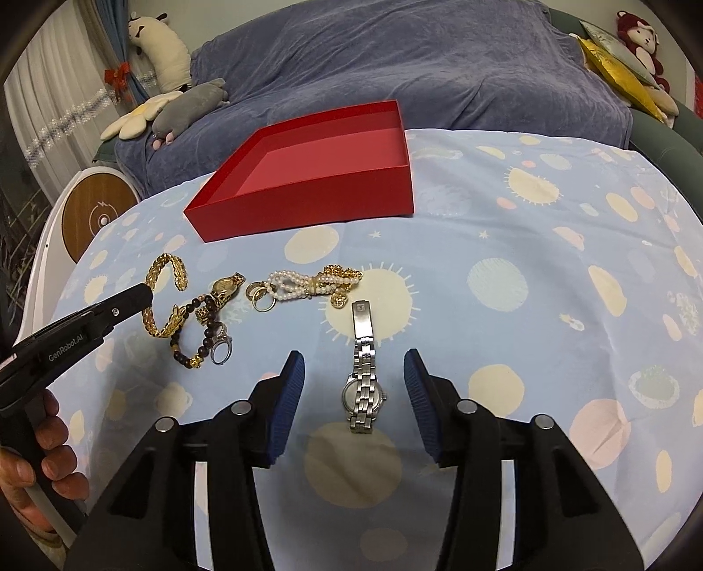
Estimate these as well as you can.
Input: distance camera pixel 437,232
(A) 21.8 centimeters (B) 13.6 centimeters
Output: (A)
Input: What's the 3D distance pixel 347,126 to pixel 437,232?
(A) 27.7 centimeters (B) 50.8 centimeters (C) 93.3 centimeters (D) 15.1 centimeters
Output: (A)
Input: Nearer to camera: pixel 190,308, or pixel 347,126?
(A) pixel 347,126 (B) pixel 190,308
Output: (B)
Input: For this image, determine the depth of pixel 259,205.
(A) 23.9 centimeters (B) 16.3 centimeters
Output: (A)
Input: depth of pixel 179,355
(A) 18.5 centimeters (B) 137.8 centimeters (C) 70.6 centimeters (D) 36.2 centimeters
Output: (A)
Input: For this image, determine the depth of pixel 336,331.
(A) 17.9 centimeters (B) 9.1 centimeters (C) 35.1 centimeters
Output: (A)
Input: depth of pixel 351,341
(A) 5.3 centimeters (B) 17.2 centimeters (C) 9.5 centimeters (D) 31.0 centimeters
Output: (B)
Input: Tell me the distance between pixel 351,341 and pixel 336,331.
Output: 1.3 centimeters
